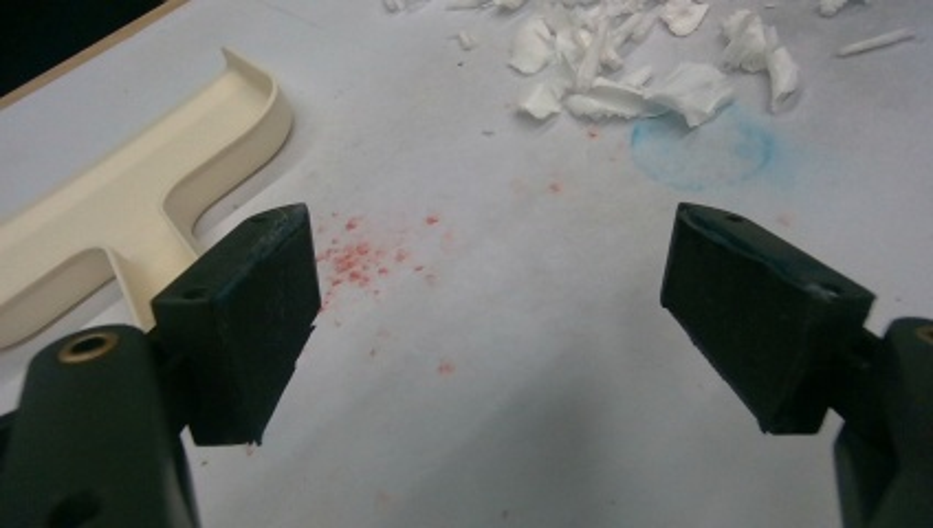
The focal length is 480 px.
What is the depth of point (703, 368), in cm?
12.2
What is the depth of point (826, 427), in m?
0.11
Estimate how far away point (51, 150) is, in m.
0.28
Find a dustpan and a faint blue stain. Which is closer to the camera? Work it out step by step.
Dustpan: pixel (135, 185), depth ≈ 23.1 cm
Faint blue stain: pixel (692, 148), depth ≈ 16.4 cm
Comparison: 16.4 < 23.1
Closer to the camera: faint blue stain
